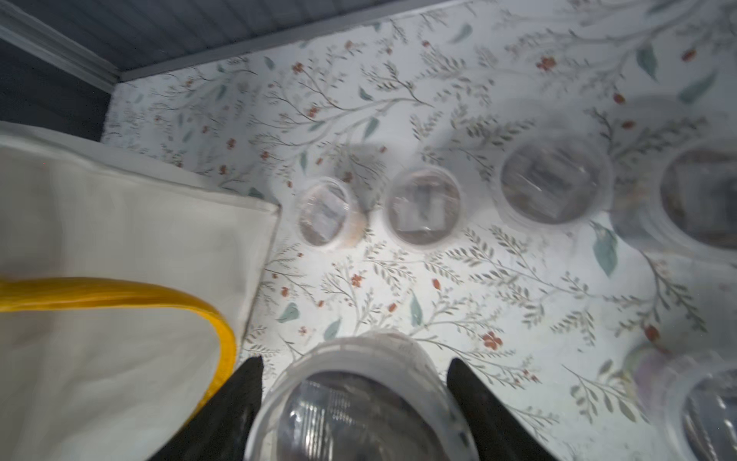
The distance between the lens and the point at column 499, row 82 is 261 mm.
The range from the camera to the point at column 99, row 404 is 206 mm.
The distance from the camera to the point at column 305, row 58 is 367 mm.
The point at column 381, row 20 sits 330 mm from the camera.
A straight line from the point at column 305, row 58 to the point at column 381, row 20 would be 113 mm long.
